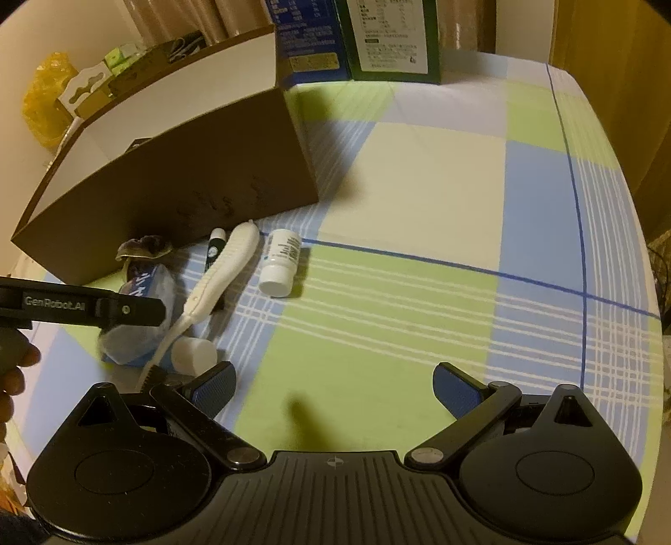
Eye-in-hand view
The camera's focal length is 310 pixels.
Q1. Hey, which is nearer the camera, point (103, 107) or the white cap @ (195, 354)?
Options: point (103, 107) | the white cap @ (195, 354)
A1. the white cap @ (195, 354)

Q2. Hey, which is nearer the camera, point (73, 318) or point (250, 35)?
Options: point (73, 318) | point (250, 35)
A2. point (73, 318)

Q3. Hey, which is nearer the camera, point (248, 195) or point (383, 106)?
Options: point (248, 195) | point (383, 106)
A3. point (248, 195)

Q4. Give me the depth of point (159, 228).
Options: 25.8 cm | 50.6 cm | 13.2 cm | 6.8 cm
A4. 25.8 cm

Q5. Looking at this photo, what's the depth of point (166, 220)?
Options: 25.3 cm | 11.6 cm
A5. 25.3 cm

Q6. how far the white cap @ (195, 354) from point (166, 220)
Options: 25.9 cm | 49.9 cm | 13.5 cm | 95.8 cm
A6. 13.5 cm

